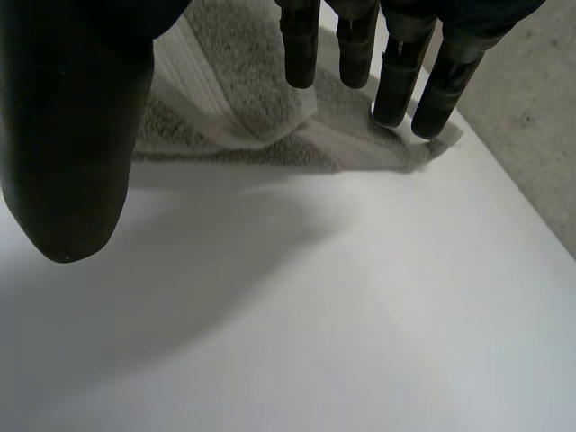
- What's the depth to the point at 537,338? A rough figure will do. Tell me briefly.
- About 36 cm.
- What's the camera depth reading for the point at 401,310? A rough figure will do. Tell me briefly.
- 25 cm from the camera.
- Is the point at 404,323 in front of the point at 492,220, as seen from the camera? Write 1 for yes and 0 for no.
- 1
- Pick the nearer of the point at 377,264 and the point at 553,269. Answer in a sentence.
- The point at 377,264 is closest.
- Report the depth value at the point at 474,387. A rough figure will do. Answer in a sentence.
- That's 26 cm.
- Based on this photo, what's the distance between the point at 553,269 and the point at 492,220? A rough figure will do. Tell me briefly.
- Approximately 15 cm.
